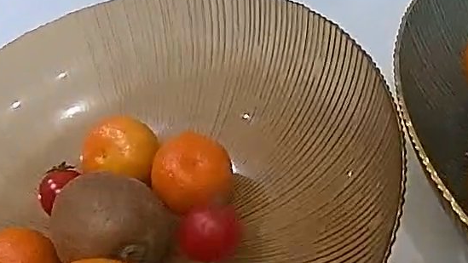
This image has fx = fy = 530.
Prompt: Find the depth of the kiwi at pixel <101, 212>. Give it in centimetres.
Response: 22.9 centimetres.

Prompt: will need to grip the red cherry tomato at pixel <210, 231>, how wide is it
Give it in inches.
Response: 1.2 inches.

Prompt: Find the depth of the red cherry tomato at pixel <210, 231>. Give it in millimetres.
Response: 231 millimetres.

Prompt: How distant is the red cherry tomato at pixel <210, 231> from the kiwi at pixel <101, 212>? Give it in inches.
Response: 1.9 inches.

